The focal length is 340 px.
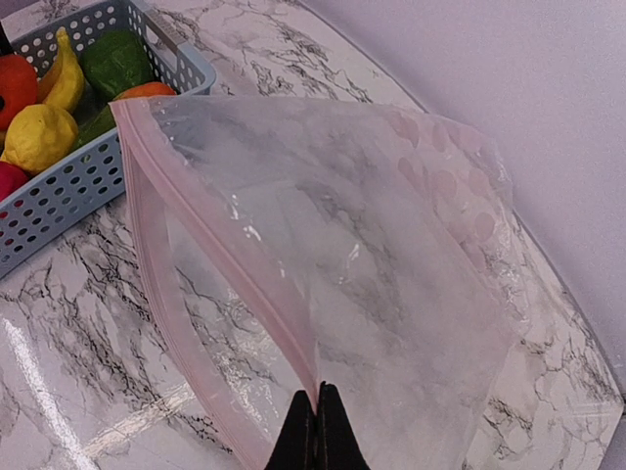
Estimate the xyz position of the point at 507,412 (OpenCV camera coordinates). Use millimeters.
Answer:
(203, 181, 263)

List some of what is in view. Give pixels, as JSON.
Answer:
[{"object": "clear zip-top bag", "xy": [391, 245]}]

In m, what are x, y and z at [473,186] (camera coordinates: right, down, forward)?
(0.207, -0.056, 0.375)

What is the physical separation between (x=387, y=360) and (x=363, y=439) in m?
0.071

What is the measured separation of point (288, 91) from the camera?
36.4 cm

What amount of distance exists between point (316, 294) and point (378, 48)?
1.218 ft

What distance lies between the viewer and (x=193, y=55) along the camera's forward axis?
243 mm

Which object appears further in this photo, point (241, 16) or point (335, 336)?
point (241, 16)

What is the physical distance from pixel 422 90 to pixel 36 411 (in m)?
0.555

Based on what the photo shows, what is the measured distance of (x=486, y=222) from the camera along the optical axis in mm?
358

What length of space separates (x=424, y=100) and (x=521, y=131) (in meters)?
0.144

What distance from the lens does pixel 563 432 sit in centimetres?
26.3

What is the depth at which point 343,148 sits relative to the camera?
0.350m

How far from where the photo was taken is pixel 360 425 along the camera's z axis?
0.797 ft

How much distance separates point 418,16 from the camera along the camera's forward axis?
0.362 m

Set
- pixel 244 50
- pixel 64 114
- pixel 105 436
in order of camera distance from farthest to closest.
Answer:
pixel 244 50 > pixel 64 114 > pixel 105 436

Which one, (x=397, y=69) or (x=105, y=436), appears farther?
(x=397, y=69)

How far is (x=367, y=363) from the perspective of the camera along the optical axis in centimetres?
26.5
